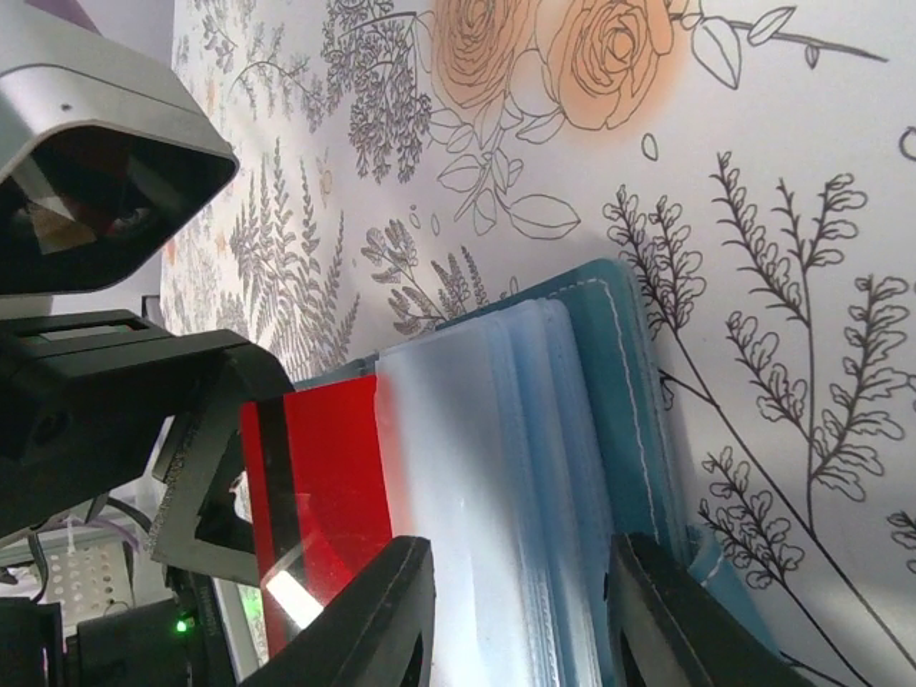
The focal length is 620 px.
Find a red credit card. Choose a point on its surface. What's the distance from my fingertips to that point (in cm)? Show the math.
Where the fingertips would meet: pixel (530, 567), depth: about 9.5 cm
Red credit card: pixel (319, 504), depth: about 13.9 cm
Forward = object depth - fingertip depth = 13.9 - 9.5 = 4.4 cm
Right of the fingertips: about -4.7 cm
Down from the fingertips: about 0.1 cm
Distance = sqrt(forward^2 + right^2 + down^2) = sqrt(4.4^2 + (-4.7)^2 + 0.1^2) = 6.4 cm
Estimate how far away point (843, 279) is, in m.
0.07
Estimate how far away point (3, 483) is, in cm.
13.0
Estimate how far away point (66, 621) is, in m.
0.53
